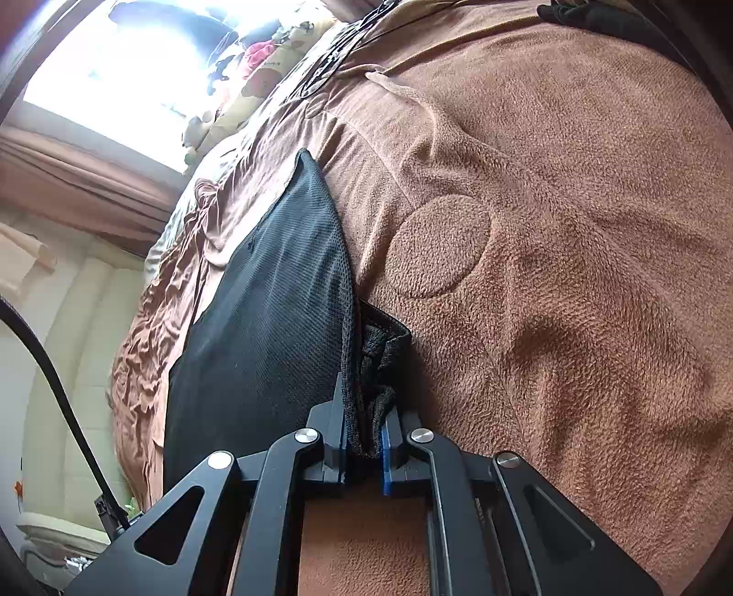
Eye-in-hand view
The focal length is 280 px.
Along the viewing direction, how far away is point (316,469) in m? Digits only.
0.070
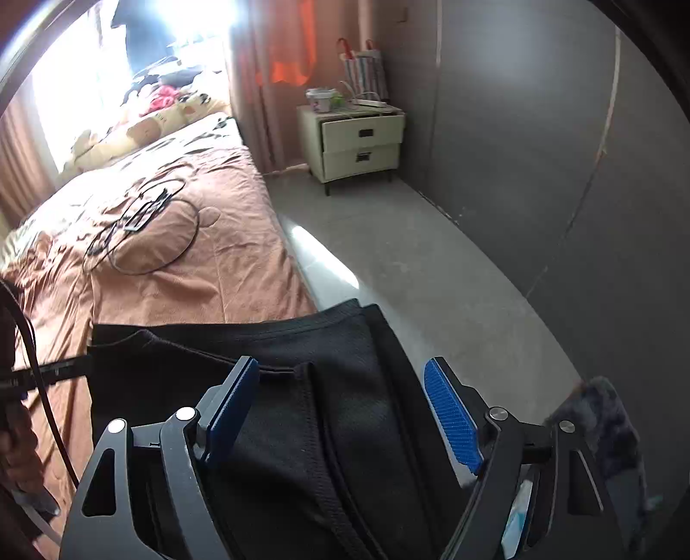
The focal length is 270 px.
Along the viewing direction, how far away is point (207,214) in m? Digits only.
0.389
